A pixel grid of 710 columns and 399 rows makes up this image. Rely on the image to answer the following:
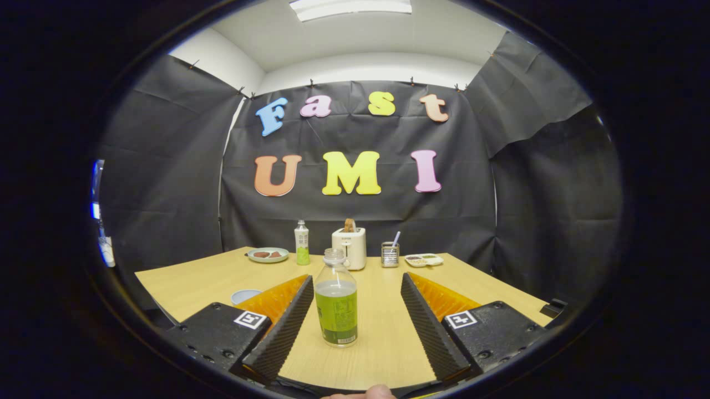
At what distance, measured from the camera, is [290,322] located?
7.9 cm

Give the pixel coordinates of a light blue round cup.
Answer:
(244,295)

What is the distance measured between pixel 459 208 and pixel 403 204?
32.7 centimetres

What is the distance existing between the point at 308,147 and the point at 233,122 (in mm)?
799

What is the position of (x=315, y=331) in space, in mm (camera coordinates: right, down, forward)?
(-84, 275, 238)

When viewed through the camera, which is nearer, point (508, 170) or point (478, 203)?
point (508, 170)

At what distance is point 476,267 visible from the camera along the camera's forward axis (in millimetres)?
801

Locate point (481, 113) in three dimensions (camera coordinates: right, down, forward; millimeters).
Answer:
(774, -662, 790)

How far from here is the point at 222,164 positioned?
3.219 feet

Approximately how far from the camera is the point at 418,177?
3.070 feet

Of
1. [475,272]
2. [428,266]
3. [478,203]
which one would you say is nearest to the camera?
[475,272]

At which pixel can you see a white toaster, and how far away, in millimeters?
[350, 247], 646 millimeters

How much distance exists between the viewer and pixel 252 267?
566 mm

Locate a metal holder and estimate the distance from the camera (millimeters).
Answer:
(390, 254), 691 millimeters

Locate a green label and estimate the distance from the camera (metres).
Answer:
(335, 302), 0.178 metres

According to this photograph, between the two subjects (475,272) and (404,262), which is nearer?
(475,272)

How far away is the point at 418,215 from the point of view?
0.921 meters

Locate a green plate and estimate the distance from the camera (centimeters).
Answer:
[268, 255], 73.5 centimeters

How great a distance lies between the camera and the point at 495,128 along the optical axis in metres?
0.701

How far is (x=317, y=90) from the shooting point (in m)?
1.046

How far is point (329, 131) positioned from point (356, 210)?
57.7 centimetres

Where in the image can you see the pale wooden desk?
[383,343]

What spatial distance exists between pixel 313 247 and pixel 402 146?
2.696 ft
